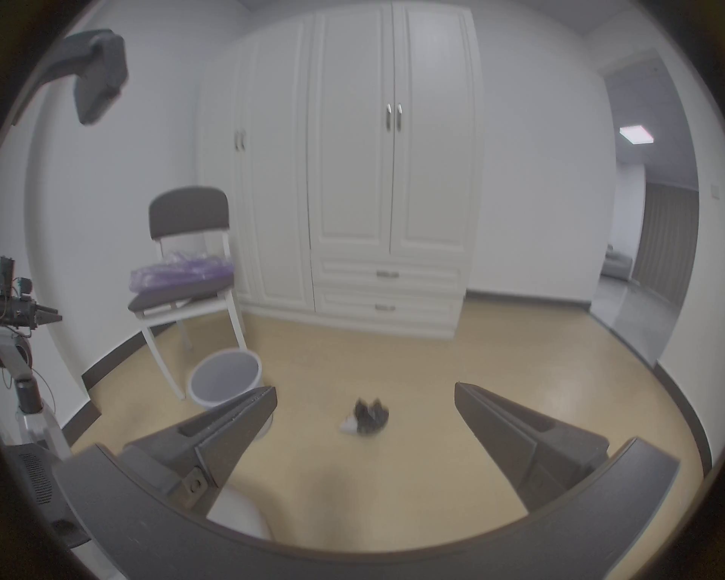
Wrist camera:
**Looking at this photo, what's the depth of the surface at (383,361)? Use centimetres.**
I'd say 88.1cm.

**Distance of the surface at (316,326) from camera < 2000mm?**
Yep.

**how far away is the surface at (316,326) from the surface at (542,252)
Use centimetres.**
About 178.8cm apart.

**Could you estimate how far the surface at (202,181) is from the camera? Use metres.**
It's roughly 0.900m from the lens.

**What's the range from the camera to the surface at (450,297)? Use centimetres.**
Depth: 93.1cm.

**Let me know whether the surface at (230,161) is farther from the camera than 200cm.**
Nope.

